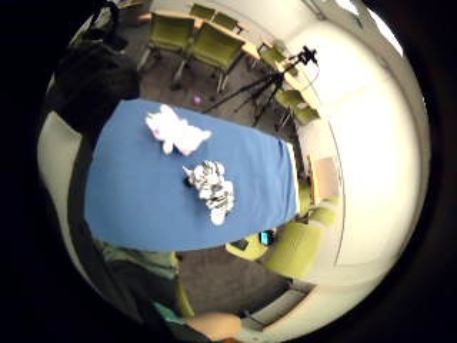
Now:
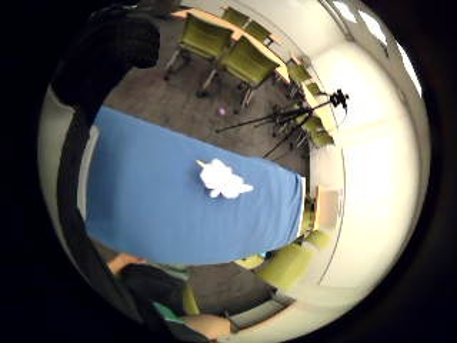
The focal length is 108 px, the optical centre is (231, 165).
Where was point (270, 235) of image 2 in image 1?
[259, 209]
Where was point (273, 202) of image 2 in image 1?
[254, 167]
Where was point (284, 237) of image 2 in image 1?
[280, 213]
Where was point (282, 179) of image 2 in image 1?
[260, 142]
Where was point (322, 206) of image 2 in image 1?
[319, 179]
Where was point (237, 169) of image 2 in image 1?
[200, 128]
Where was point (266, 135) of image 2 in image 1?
[248, 118]
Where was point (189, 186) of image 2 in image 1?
[143, 144]
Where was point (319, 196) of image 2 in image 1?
[312, 168]
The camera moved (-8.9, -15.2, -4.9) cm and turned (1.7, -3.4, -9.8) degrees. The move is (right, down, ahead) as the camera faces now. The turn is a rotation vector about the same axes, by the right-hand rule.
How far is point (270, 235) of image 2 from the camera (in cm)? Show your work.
Match in image 1: (259, 209)
Lens distortion: too large to triangulate
Estimated depth ≈ 49.6 cm
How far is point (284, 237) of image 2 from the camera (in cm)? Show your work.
Match in image 1: (280, 213)
Lens distortion: too large to triangulate
Estimated depth ≈ 56.5 cm
